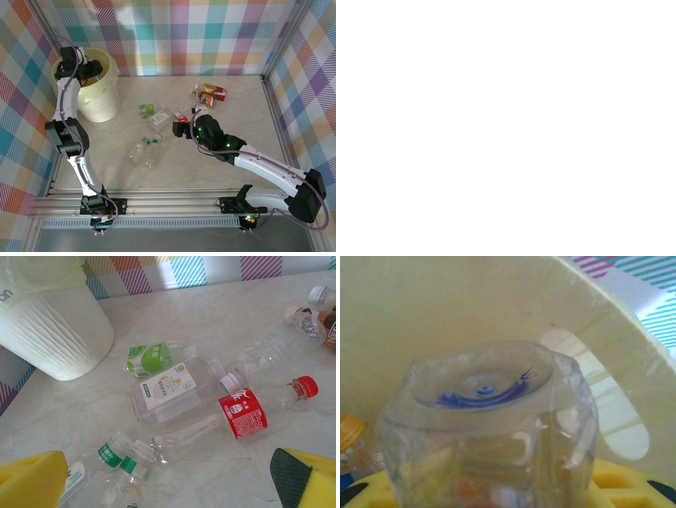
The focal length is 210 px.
1. Need depth of the red-label bottle near (241, 413) from the camera.
Options: 0.267 m | 0.155 m
0.267 m
2. So how far away from us is the surface at (313, 286) in this picture?
Options: 0.418 m | 1.039 m | 0.659 m
0.418 m
3. What depth does the camera see the white-label bottle near (167, 387) at?
Options: 0.345 m | 0.616 m | 1.101 m | 0.193 m
0.345 m
4. Checking: how far is the green-label bottle near (150, 356) from my camera right now?
Options: 0.050 m | 0.392 m | 0.197 m | 0.099 m
0.392 m
5. What's the depth to the surface at (103, 412)?
Options: 0.776 m | 0.432 m
0.432 m
6. The surface at (183, 277) or the surface at (224, 429): which one is farther away from the camera?
Options: the surface at (224, 429) | the surface at (183, 277)
the surface at (183, 277)
7. Depth estimate for the surface at (86, 286), please.
Options: 0.453 m | 0.304 m | 0.204 m | 0.675 m
0.453 m
